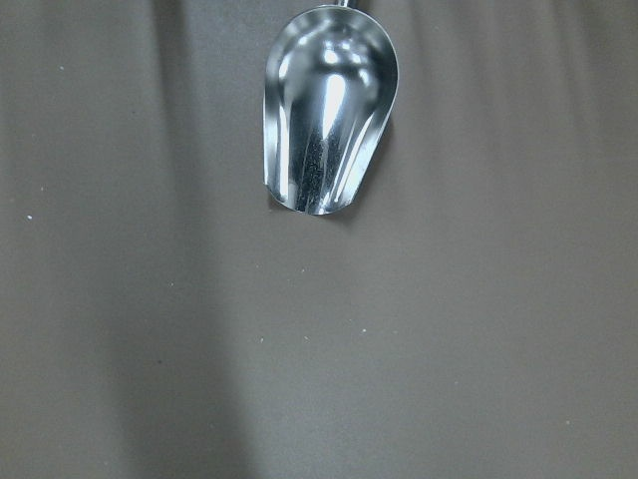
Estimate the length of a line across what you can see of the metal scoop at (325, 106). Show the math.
Actual size: about 9.3 cm
Endpoints: (264, 103), (390, 110)
Size in pixels = sqrt((390 - 264)^2 + (110 - 103)^2) = 126 px
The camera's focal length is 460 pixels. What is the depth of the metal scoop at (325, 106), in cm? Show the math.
Distance = focal length * actual size / size in pixels = 460 * 9.3 / 126 = 34.0 cm
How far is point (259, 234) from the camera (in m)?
0.36
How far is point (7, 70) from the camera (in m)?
0.36
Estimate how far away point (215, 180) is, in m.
0.36
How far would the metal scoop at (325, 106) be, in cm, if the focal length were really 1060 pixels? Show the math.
Distance = focal length * actual size / size in pixels = 1060 * 9.3 / 126 = 78.2 cm
